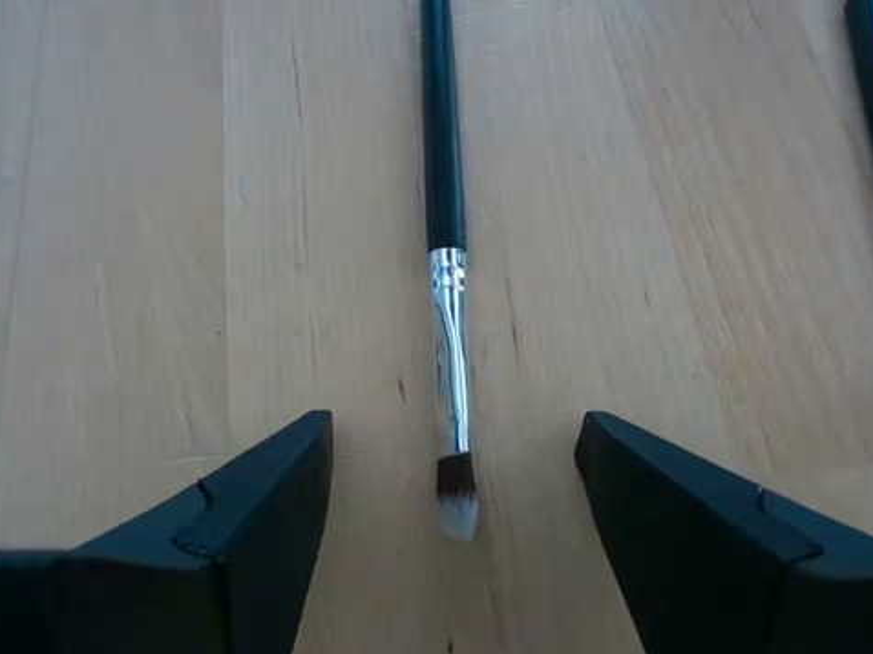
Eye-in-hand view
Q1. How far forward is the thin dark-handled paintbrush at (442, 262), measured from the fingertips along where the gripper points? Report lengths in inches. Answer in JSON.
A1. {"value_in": 0.2}

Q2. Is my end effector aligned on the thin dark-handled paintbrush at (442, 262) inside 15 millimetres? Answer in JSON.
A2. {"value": false}

